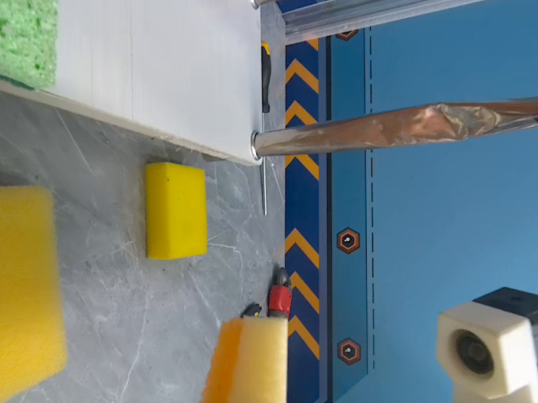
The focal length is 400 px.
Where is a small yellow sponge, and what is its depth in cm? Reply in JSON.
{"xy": [173, 195], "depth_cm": 37.1}
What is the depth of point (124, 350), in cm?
34.8
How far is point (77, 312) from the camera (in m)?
0.30
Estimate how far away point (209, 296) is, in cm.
48.5
